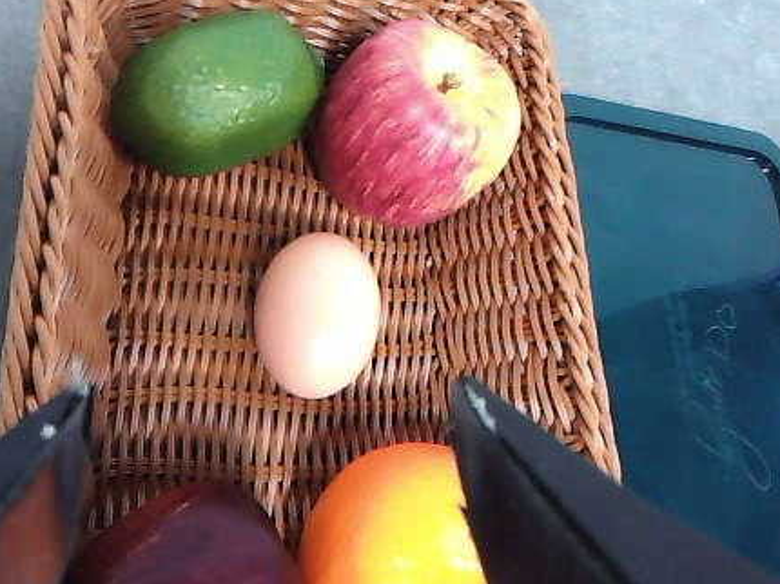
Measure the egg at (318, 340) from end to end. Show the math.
Real size ~ 5.7 cm
Opposite edges: (318, 233), (318, 398)
Apparent size = 398 - 233 = 165 px
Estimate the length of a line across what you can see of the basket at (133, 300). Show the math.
Real size ~ 19.9 cm
Opposite edges: (23, 191), (586, 259)
Apparent size = sqrt((586 - 23)**2 + (259 - 191)**2) = 567 px
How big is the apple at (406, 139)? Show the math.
Real size ~ 7.6 cm
Opposite edges: (358, 212), (472, 42)
Apparent size = sqrt((472 - 358)**2 + (212 - 42)**2) = 205 px
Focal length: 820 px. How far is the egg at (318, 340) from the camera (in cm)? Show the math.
Distance from the camera = focal length * real size / apparent size = 820 * 5.7 / 165 = 28.3 cm
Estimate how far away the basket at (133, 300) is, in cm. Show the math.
Distance from the camera = focal length * real size / apparent size = 820 * 19.9 / 567 = 28.8 cm
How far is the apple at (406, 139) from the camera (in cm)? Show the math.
Distance from the camera = focal length * real size / apparent size = 820 * 7.6 / 205 = 30.4 cm
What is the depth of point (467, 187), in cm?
29.6
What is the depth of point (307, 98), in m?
0.296
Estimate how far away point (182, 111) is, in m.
0.274
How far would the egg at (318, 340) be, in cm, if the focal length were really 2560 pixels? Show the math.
Distance from the camera = focal length * real size / apparent size = 2560 * 5.7 / 165 = 88.4 cm
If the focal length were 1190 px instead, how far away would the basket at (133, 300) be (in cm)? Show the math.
Distance from the camera = focal length * real size / apparent size = 1190 * 19.9 / 567 = 41.8 cm
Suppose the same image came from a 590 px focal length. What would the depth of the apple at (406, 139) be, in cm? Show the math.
Distance from the camera = focal length * real size / apparent size = 590 * 7.6 / 205 = 21.9 cm
